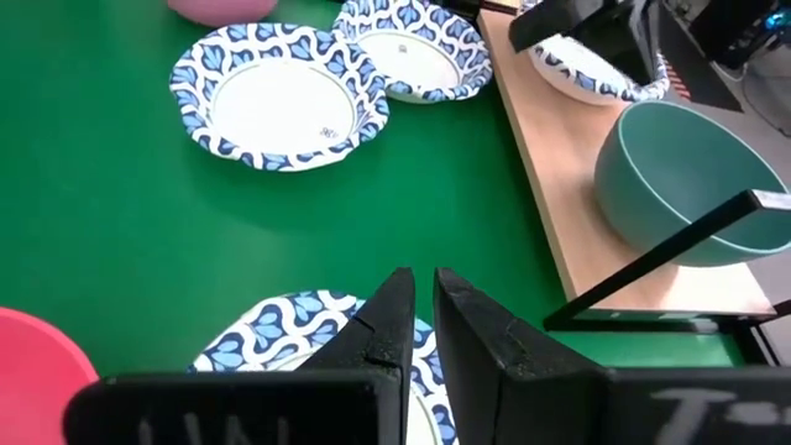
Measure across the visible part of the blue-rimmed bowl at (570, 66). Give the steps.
Physical size ≈ 15.4 cm
Edges: (533, 62), (669, 87)
Size in pixels = sqrt((669 - 533)^2 + (87 - 62)^2) = 138 px
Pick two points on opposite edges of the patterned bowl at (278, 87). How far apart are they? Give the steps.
Physical size ≈ 17.0 cm
Edges: (176, 97), (384, 97)
Size in pixels = 384 - 176 = 208 px
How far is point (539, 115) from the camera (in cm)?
41.3
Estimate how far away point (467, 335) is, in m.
0.075
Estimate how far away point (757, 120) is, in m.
2.489
